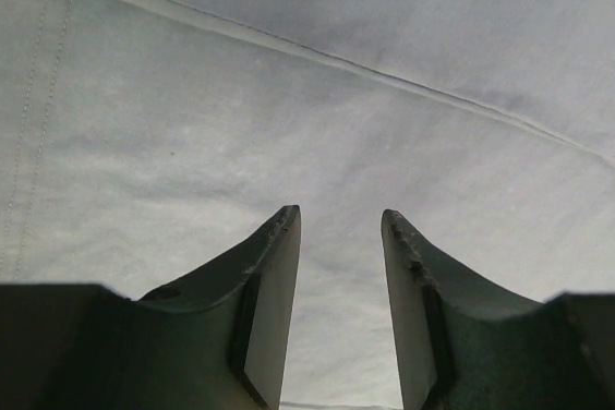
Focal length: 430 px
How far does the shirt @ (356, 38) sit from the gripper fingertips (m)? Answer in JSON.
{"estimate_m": 0.071}
